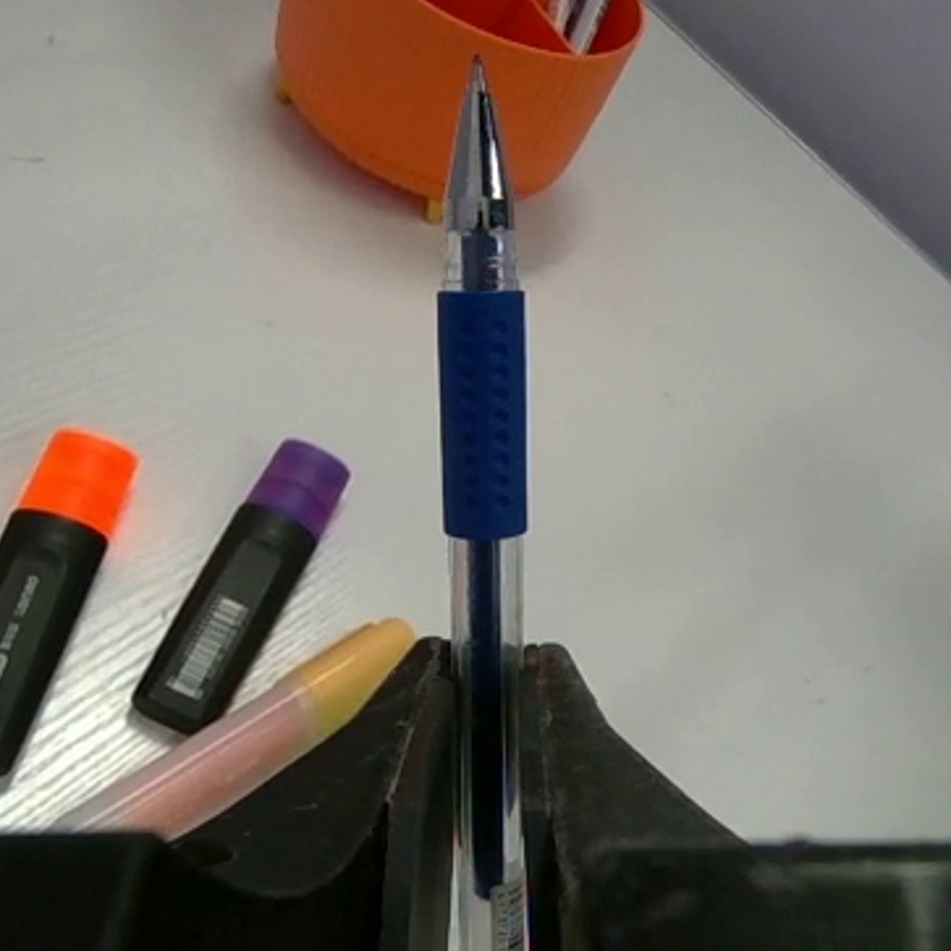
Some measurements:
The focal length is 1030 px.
grip width for the purple highlighter at pixel 229,611:
26 mm
camera depth of the blue pen at pixel 480,305:
120 mm
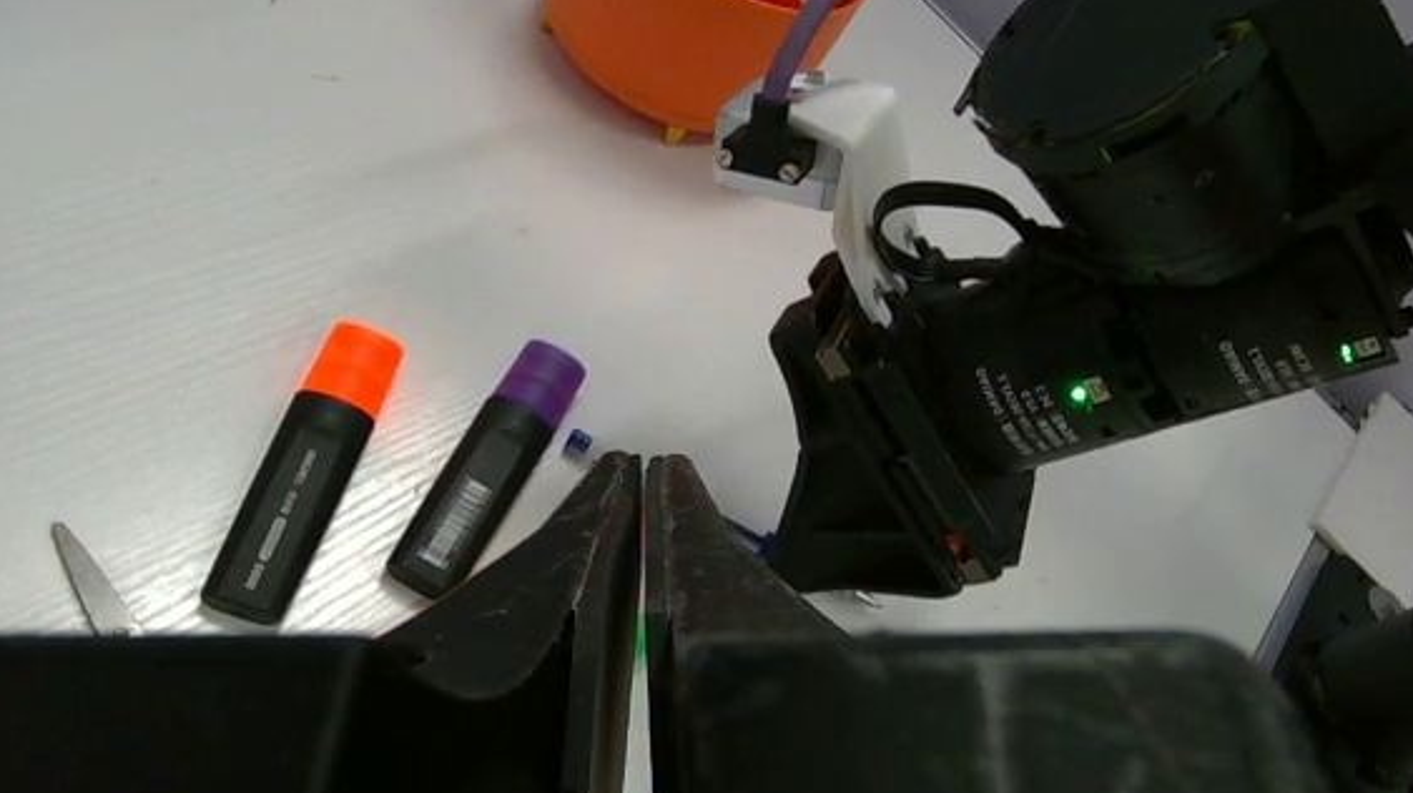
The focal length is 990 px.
grip width for the orange highlighter at pixel 317,442:
25 mm
camera depth of the scissors at pixel 101,601:
270 mm
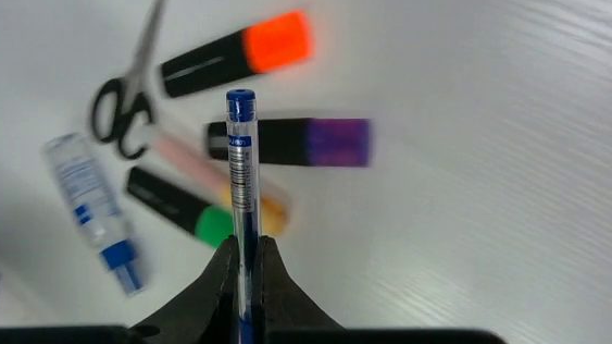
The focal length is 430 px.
camera depth of the purple highlighter at pixel 319,143:
235 mm
